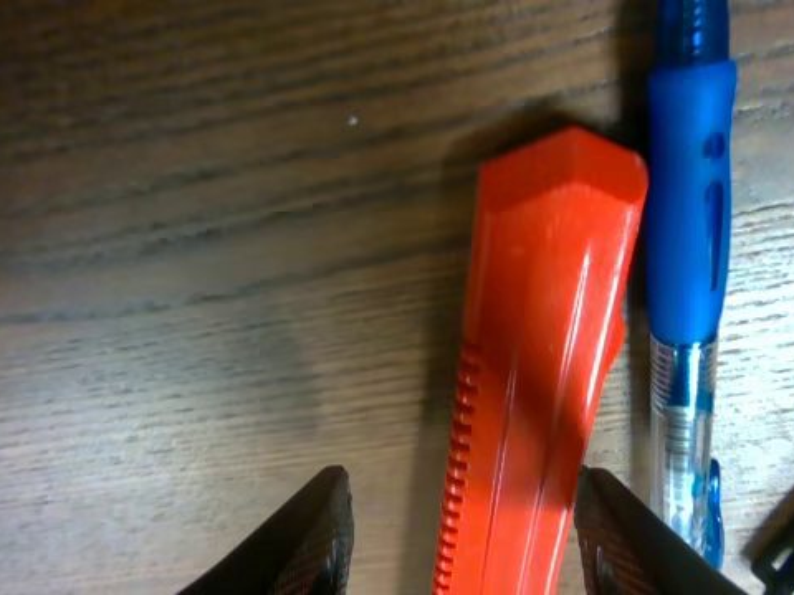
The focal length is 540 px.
> What left-right shift would put the TCP in line with the blue pen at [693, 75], in cm?
right 3.0 cm
> wrist cam says up or down from the gripper axis for the blue pen?
up
> Please report the distance between the lens and the blue pen. In cm, please.
approx. 6.9 cm
